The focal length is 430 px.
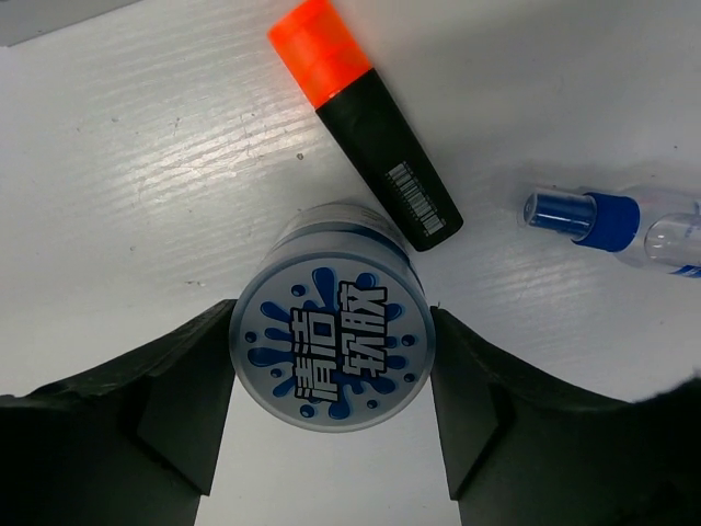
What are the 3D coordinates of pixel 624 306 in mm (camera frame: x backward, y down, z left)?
(-203, 19, -130)

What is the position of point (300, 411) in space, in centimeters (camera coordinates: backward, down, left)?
(-13.7, 4.6, 1.6)

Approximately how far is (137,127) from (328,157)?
0.080 metres

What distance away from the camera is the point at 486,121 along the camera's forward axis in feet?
0.580

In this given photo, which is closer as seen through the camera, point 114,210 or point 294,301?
point 294,301

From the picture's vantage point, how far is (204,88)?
0.173m

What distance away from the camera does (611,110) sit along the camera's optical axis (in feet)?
0.574

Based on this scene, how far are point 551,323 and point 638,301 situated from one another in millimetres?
41

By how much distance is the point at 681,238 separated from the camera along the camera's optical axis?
0.171 m

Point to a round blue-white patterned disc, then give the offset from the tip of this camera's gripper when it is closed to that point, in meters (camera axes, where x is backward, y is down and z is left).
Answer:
(332, 356), offset (0.018, 0.011, -0.001)

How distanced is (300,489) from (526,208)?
7.43 inches

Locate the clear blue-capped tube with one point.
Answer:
[613,223]

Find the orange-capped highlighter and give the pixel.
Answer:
(367,121)

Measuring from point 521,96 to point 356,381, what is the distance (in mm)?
131

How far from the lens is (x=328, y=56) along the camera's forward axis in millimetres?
156

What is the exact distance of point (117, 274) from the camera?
0.199 m

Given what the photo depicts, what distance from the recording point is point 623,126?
0.177m

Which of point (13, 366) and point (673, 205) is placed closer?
point (673, 205)

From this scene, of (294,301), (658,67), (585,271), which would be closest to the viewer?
(294,301)

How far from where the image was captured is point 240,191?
18.6 centimetres
